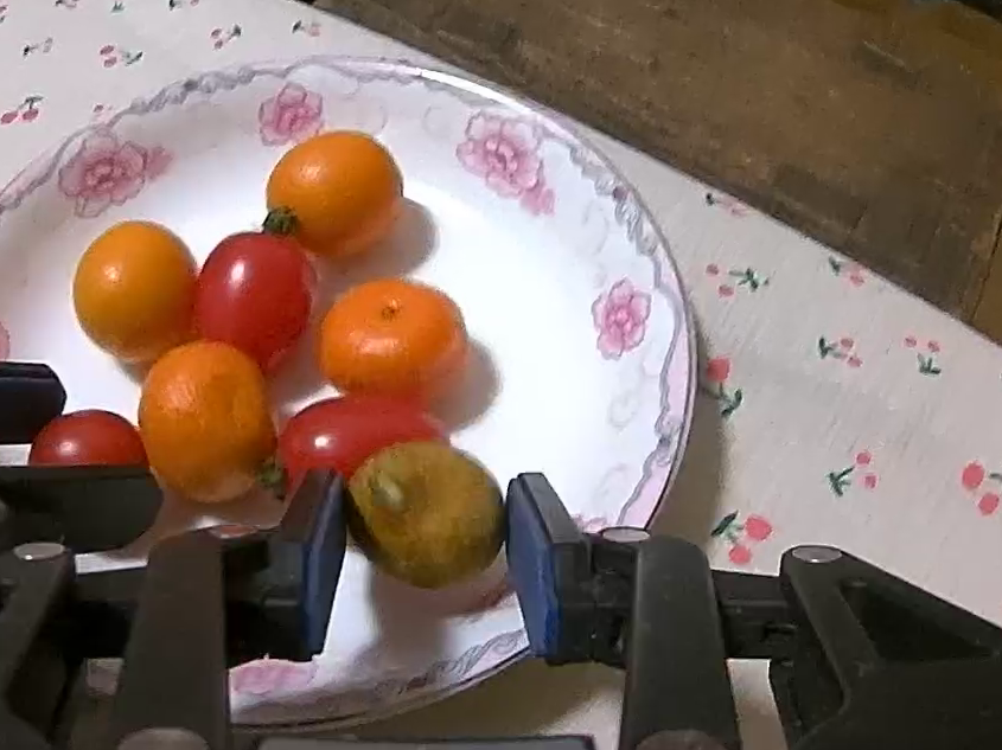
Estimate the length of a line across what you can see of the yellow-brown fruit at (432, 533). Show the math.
Actual size ≈ 2.5 cm
Edges: (407, 439), (446, 586)
Apparent size = √((446 - 407)² + (586 - 439)²) = 152 px
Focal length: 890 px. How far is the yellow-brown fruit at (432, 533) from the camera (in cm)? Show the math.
Distance from the camera = focal length × actual size / apparent size = 890 × 2.5 / 152 = 14.6 cm
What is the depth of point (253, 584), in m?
0.098
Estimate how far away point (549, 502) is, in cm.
12.3
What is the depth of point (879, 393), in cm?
20.3
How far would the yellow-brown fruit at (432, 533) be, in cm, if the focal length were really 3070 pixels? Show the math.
Distance from the camera = focal length × actual size / apparent size = 3070 × 2.5 / 152 = 50.5 cm
